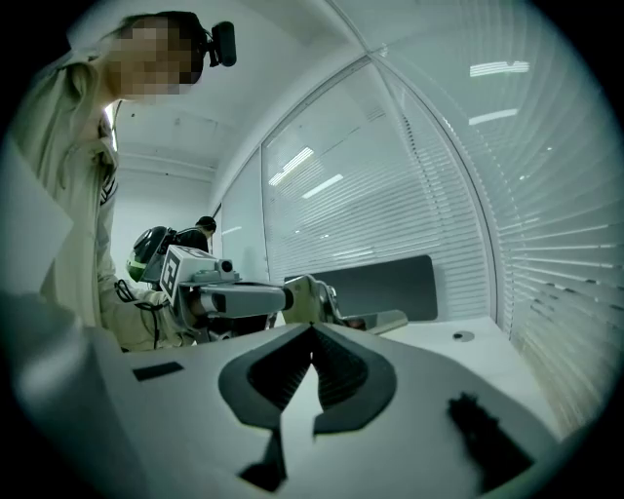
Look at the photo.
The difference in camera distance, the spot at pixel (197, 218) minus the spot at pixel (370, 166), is 213.3 cm.
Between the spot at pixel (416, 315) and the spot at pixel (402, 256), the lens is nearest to the spot at pixel (416, 315).
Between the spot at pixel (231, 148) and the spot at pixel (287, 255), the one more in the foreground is the spot at pixel (287, 255).
